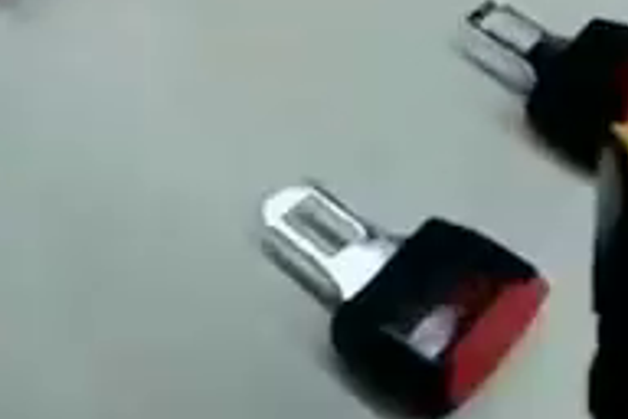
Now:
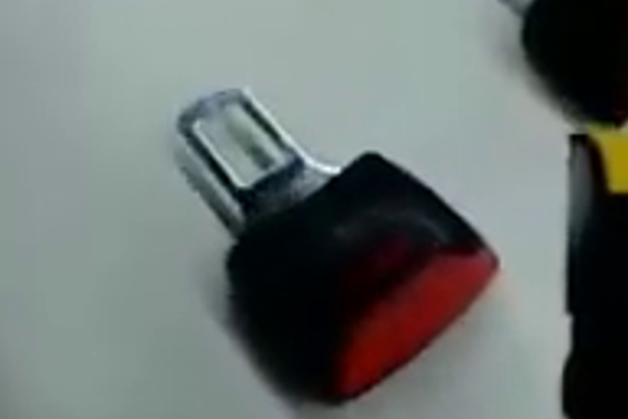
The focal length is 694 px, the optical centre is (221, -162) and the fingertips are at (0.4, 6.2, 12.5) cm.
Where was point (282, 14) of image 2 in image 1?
[324, 114]
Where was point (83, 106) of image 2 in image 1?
[158, 206]
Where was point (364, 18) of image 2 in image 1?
[393, 111]
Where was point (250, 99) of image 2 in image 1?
[320, 188]
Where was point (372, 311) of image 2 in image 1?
[460, 340]
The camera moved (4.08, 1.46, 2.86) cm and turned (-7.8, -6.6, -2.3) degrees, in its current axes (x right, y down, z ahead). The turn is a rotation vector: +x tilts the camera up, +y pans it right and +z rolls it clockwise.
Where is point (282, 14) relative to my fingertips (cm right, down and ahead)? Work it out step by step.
Match in image 1: (324, 114)
Lens distortion: noticeable, but triangulation still works here
Corrected for the turn = (324, 114) rotated by (7.8, 6.6, 2.3) degrees = (392, 20)
Parallax in x = 392 − 282 = 110 px
Pixels from centre = 392 − 221 = 171 px
Depth = (focal length × move right − pixels from centre × move ahead) ÷ parallax = (694 × 4.08 − 171 × 2.86) ÷ 110 = (2831.52 − 489.06) ÷ 110 = 2342.46 ÷ 110 = 21.3 cm
Right of the camera ≈ 1.9 cm
Down from the camera ≈ 5.6 cm
From the fingertips = (right, down, depth) − fingertips = (1.9, 5.6, 21.3) − (0.4, 6.2, 12.5) = (1.5, -0.6, 8.8) cm
Between the fingers? no
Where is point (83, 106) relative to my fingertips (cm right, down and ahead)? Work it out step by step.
Match in image 1: (158, 206)
Lens distortion: noticeable, but triangulation still works here
Corrected for the turn = (158, 206) rotated by (7.8, 6.6, 2.3) degrees = (228, 90)
Parallax in x = 228 − 83 = 145 px
Pixels from centre = 228 − 221 = 7 px
Depth = (focal length × move right − pixels from centre × move ahead) ÷ parallax = (694 × 4.08 − 7 × 2.86) ÷ 145 = (2831.52 − 20.02) ÷ 145 = 2811.5 ÷ 145 = 19.4 cm
Right of the camera ≈ -4.1 cm
Down from the camera ≈ 8.0 cm
From the fingertips = (right, down, depth) − fingertips = (-4.1, 8.0, 19.4) − (0.4, 6.2, 12.5) = (-4.5, 1.8, 6.9) cm
Between the fingers? no
